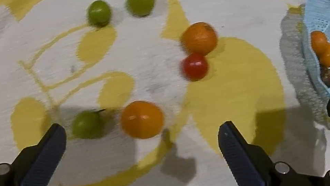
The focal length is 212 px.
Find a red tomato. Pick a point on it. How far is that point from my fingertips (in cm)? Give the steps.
Where the fingertips would meet: pixel (141, 121), depth ≈ 13.1 cm
Red tomato: pixel (195, 66), depth ≈ 21.7 cm
Ahead = object depth - fingertip depth = 21.7 - 13.1 = 8.6 cm
Right of the fingertips ≈ 5.5 cm
Down from the fingertips ≈ -3.5 cm
Straight-line distance = √(ahead² + right² + down²) = √(8.6² + 5.5² + (-3.5)²) = 10.8 cm
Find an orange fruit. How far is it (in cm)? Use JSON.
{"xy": [141, 119], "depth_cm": 18.9}
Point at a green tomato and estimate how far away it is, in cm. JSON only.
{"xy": [86, 124], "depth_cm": 18.9}
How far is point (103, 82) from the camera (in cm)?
22.6
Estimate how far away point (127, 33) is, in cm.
24.8
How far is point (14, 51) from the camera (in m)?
0.226
